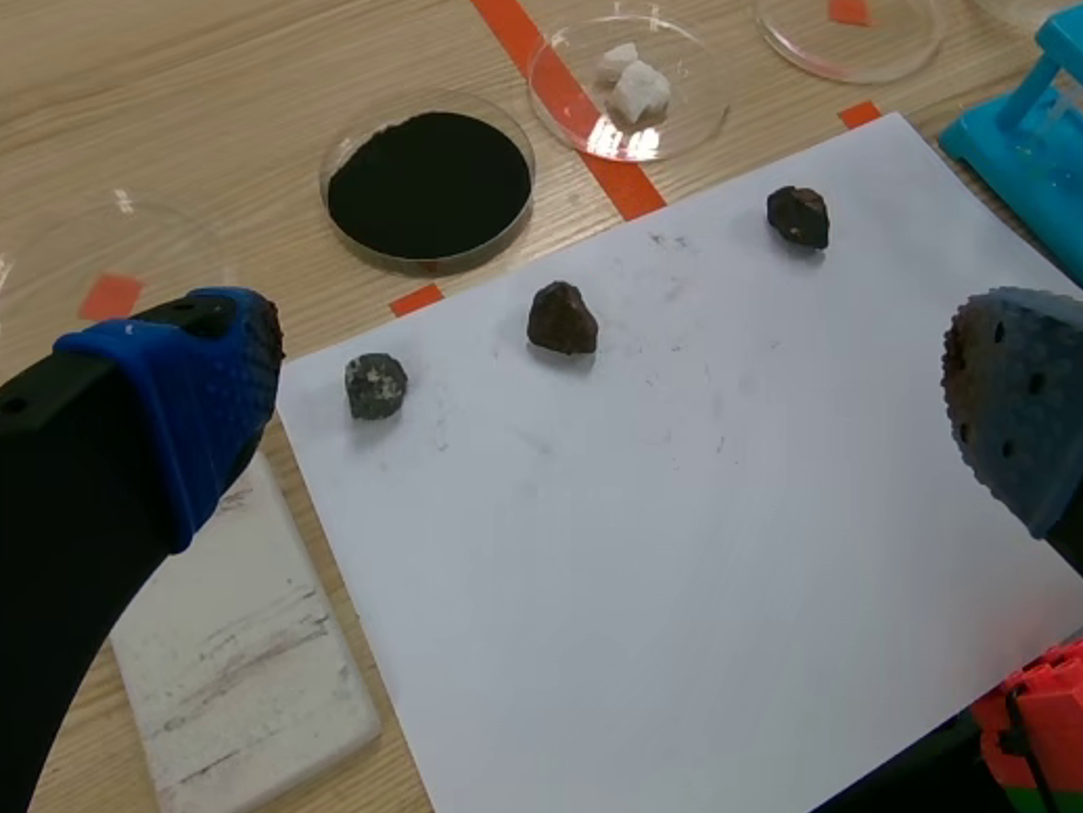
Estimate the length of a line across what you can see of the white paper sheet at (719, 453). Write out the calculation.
Physical size ≈ 21.2 cm
Edge pixels: (626, 225), (853, 780)
Size in pixels = sqrt((853 - 626)^2 + (780 - 225)^2) = 600 px
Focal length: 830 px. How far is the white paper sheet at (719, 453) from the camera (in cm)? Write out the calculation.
Distance from the camera = focal length * physical size / size in pixels = 830 * 21.2 / 600 = 29.3 cm
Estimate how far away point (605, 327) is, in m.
0.318
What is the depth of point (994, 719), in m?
0.252
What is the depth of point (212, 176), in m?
0.349
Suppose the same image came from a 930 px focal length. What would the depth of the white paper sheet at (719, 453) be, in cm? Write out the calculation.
Distance from the camera = focal length * physical size / size in pixels = 930 * 21.2 / 600 = 32.9 cm
